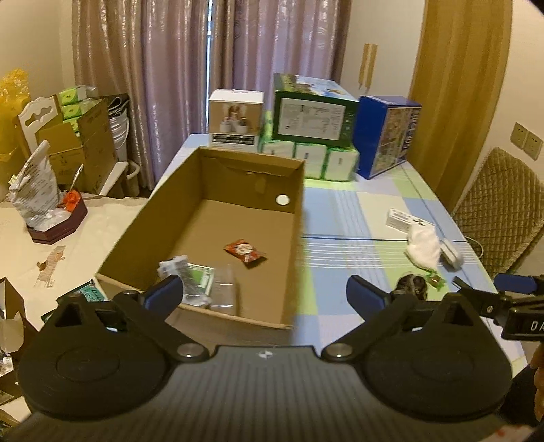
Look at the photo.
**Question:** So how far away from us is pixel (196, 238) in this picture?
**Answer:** 0.464 m

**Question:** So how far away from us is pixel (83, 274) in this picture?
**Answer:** 0.654 m

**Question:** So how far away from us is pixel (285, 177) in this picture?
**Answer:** 0.491 m

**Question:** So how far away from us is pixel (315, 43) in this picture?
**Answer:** 1.298 m

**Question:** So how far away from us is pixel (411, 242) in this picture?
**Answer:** 0.474 m

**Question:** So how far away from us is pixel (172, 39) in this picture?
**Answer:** 1.226 m

